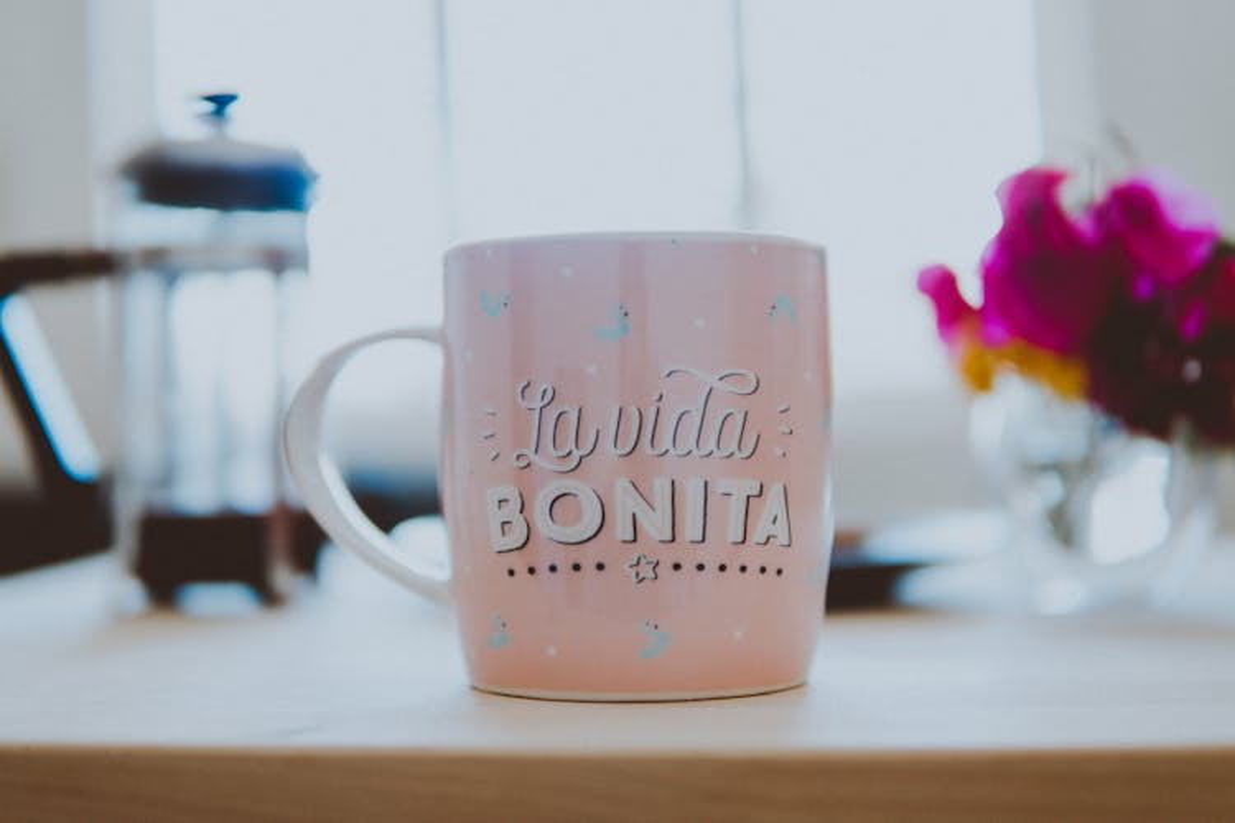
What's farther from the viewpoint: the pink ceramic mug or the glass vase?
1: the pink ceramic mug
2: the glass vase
2: the glass vase

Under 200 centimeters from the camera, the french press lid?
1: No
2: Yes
2: Yes

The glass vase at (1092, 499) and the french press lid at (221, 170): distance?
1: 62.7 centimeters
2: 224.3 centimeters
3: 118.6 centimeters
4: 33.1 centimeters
4: 33.1 centimeters

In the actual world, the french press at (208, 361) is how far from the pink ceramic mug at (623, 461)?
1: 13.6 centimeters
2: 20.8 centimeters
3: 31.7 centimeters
3: 31.7 centimeters

